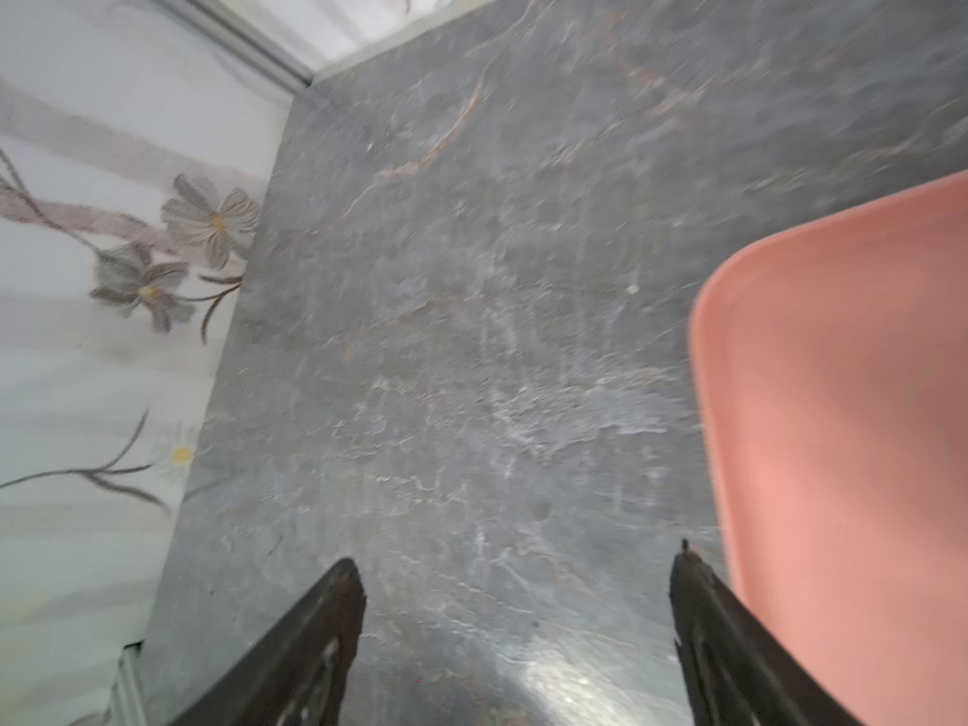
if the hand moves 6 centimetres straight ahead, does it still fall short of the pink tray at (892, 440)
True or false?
false
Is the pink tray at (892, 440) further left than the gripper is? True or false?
false
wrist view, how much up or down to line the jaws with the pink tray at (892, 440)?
up 0.3 centimetres
